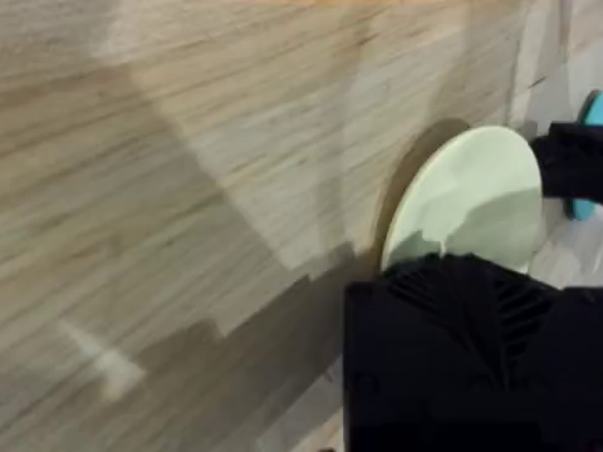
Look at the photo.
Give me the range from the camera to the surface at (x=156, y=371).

0.123 metres

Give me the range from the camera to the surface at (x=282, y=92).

0.134 metres

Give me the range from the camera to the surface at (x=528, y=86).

0.267 metres

